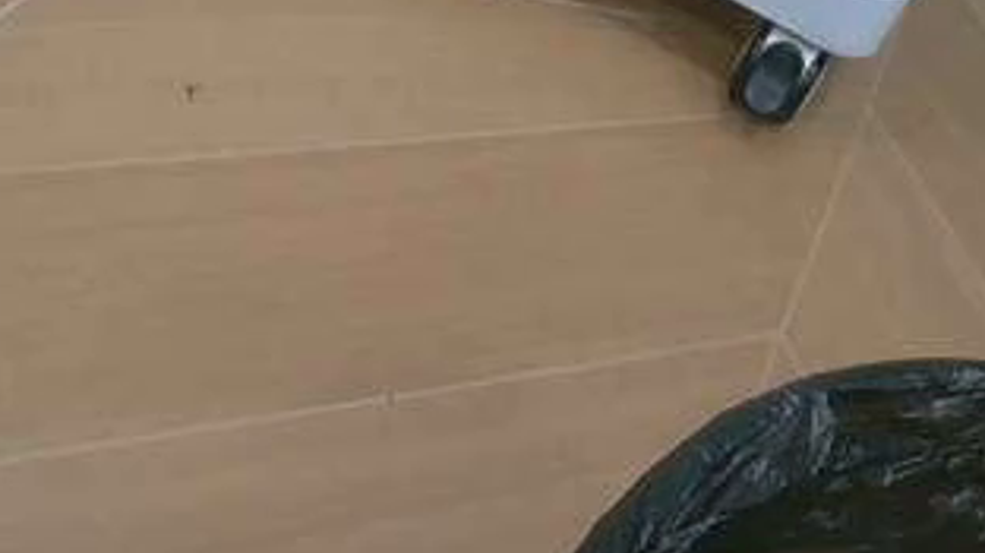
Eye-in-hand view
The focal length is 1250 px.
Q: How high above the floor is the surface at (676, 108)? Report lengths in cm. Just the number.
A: 0.0
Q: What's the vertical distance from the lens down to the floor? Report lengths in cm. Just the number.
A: 43.6
